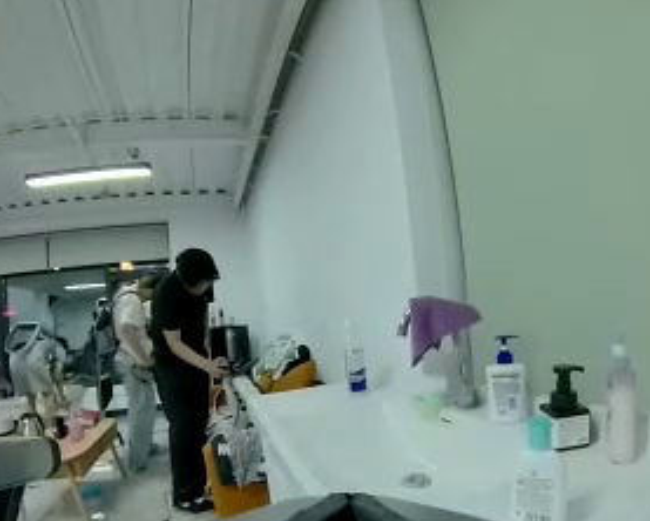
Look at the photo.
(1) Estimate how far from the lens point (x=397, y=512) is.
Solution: roughly 0.08 m
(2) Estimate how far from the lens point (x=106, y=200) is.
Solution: roughly 4.14 m
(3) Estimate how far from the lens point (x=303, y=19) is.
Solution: roughly 2.07 m
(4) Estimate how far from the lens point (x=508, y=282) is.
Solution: roughly 0.93 m
